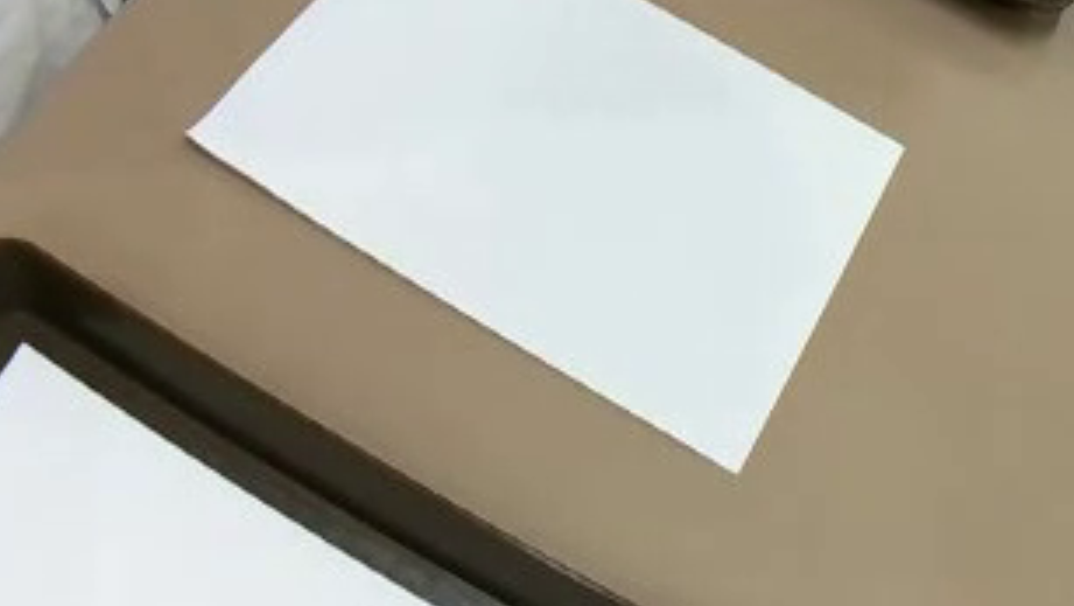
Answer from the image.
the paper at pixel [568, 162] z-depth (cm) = 60.4
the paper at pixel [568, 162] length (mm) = 293
